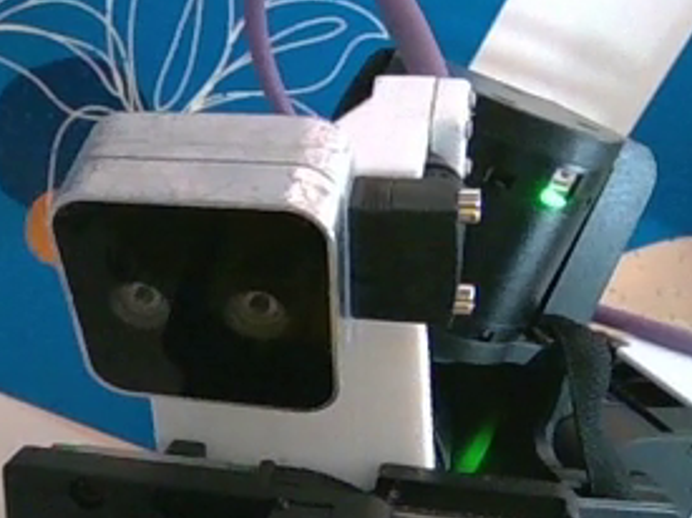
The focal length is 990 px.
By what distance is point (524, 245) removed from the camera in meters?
0.228

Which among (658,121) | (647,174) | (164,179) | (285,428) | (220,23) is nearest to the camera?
(164,179)

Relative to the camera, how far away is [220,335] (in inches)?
5.94

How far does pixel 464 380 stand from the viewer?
0.267 m

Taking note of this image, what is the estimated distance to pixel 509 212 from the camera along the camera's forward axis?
22.5 centimetres

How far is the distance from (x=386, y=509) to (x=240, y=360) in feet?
0.119

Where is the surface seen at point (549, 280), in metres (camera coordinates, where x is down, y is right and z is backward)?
(0.005, 0.046, -0.242)

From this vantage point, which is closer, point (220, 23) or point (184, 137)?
point (184, 137)

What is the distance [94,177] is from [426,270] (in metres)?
0.050

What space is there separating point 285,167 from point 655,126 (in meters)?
0.621

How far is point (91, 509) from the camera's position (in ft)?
0.552

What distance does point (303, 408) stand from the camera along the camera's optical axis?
0.158m

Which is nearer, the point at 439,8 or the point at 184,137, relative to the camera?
the point at 184,137

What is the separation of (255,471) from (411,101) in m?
0.071

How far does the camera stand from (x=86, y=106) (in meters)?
0.621

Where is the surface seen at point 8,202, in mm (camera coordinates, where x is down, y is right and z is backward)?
(-38, -221, -628)

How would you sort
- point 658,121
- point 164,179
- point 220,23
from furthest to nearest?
point 658,121
point 220,23
point 164,179

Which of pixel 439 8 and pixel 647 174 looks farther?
pixel 439 8

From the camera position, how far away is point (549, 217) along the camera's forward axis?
0.227 meters

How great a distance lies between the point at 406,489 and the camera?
176 mm

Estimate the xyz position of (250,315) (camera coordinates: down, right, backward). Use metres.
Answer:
(0.008, -0.014, -0.147)

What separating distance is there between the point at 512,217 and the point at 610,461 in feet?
0.251

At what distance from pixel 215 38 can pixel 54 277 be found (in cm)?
19.1
